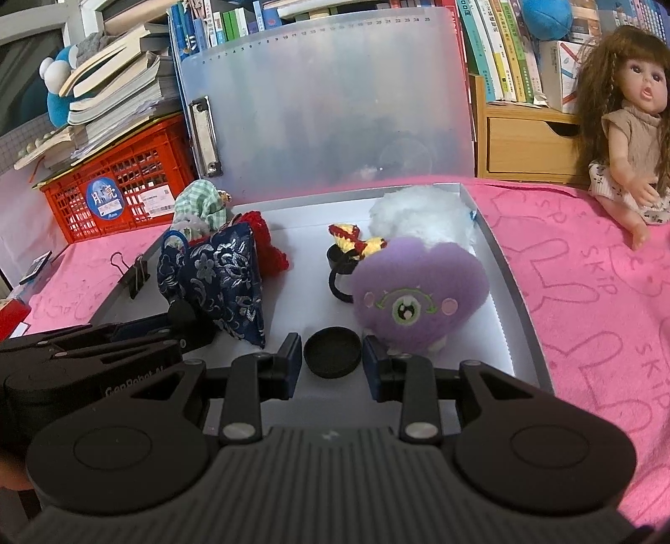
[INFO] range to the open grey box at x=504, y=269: 169 millimeters.
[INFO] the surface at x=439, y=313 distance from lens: 153 millimeters.
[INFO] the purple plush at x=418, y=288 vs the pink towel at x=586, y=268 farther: The pink towel.
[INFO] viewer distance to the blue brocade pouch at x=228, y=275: 183 millimeters.
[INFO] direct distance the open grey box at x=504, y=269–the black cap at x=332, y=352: 115 millimeters.
